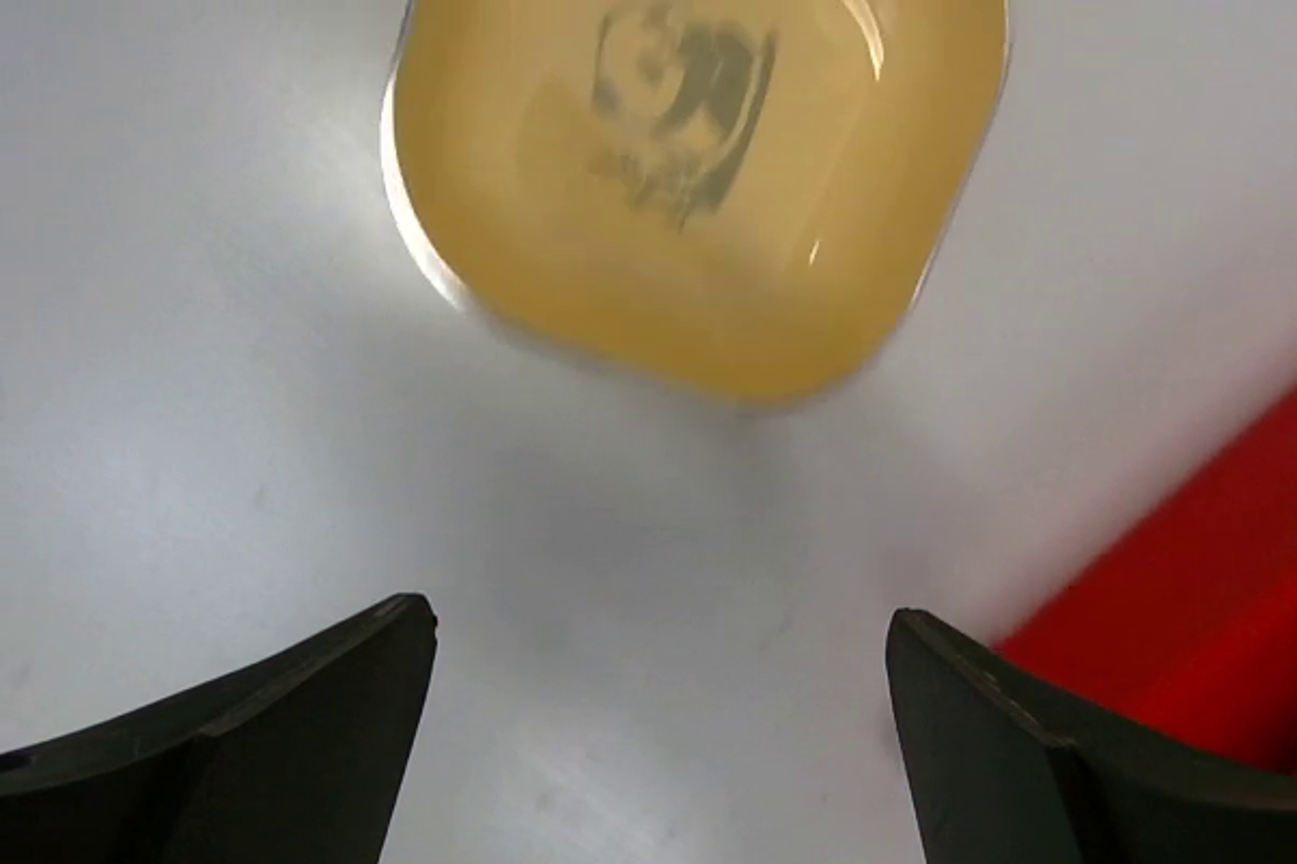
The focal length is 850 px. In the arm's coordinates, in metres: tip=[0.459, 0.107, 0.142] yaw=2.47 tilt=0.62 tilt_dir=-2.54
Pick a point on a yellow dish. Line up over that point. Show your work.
Yellow dish: at (701, 192)
Where the gripper would land: (589, 466)
Gap right in the image: about 0.034 m
Gap up in the image: about 0.081 m
Image right, in the arm's axes = (cos(yaw), sin(yaw)) = (cos(2.47), sin(2.47)) = (-0.783, 0.622)
Image up, in the arm's axes = (-sin(yaw), cos(yaw)) = (-0.622, -0.783)
Move = gap right * image right + gap up * image up = 0.034 * (-0.783, 0.622) + 0.081 * (-0.622, -0.783) = (-0.077, -0.042) m
New position = tip + move = (0.459, 0.107) + (-0.077, -0.042) = (0.382, 0.065) m
Length of the move = sqrt((-0.077)^2 + (-0.042)^2) = 0.088 m
Lined up before the move (within 0.02 m)? 0.088 >= 0.02, so no
